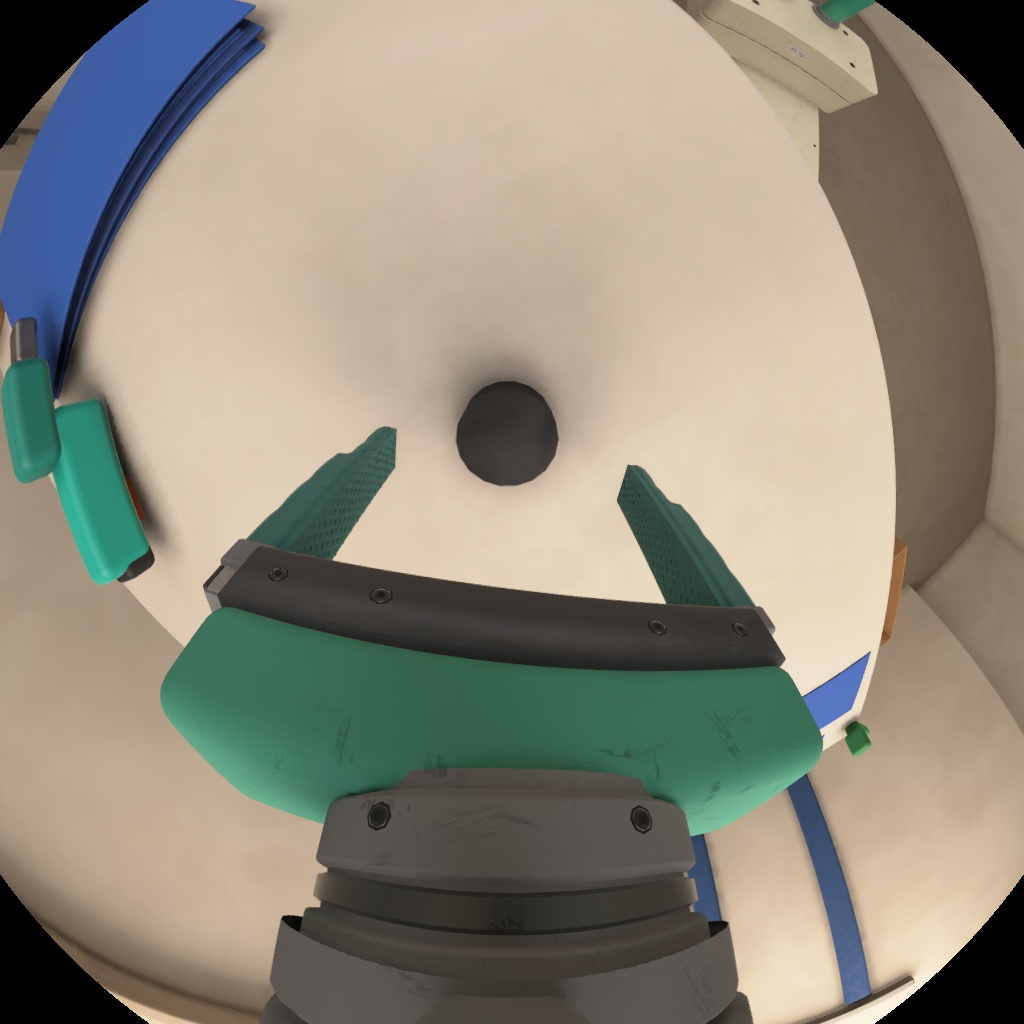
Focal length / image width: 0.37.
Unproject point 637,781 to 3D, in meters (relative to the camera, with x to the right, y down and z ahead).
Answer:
(0.018, 0.039, 0.043)

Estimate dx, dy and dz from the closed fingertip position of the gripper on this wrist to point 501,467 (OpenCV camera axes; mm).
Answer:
(-6, 0, 14)

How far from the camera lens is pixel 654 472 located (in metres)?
0.26

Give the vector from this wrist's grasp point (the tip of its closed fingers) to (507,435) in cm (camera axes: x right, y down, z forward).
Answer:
(-0.2, -1.7, 0.4)

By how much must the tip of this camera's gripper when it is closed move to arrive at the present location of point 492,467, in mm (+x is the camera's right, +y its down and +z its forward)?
(-11, 0, 14)

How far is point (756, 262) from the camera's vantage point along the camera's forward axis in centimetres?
17.9

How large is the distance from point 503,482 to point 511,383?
6.1 cm

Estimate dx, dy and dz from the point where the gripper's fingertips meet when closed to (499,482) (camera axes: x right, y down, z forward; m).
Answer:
(-0.007, 0.008, 0.022)

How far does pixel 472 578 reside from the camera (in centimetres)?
30.3

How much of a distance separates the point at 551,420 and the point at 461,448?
0.06 meters

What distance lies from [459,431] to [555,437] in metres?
0.06

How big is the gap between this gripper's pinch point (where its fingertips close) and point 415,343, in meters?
0.10

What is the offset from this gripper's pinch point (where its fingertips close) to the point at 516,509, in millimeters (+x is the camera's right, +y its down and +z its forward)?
(4, 24, 66)

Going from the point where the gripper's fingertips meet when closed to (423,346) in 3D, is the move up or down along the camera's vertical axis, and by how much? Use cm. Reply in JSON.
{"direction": "up", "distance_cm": 7.7}

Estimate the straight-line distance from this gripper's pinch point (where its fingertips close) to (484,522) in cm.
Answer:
8.1

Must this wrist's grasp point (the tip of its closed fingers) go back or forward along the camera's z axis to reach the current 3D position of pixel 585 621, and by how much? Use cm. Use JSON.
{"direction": "back", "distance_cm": 13.2}

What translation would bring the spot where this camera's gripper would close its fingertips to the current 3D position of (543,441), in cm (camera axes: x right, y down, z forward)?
(1.9, -1.4, 0.7)

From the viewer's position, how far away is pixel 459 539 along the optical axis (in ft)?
0.94

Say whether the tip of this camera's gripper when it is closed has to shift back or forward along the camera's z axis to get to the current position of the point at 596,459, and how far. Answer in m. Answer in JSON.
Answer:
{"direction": "forward", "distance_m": 0.046}

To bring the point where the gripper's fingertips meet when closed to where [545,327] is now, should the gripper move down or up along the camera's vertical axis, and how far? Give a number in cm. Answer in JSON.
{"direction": "up", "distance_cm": 8.6}
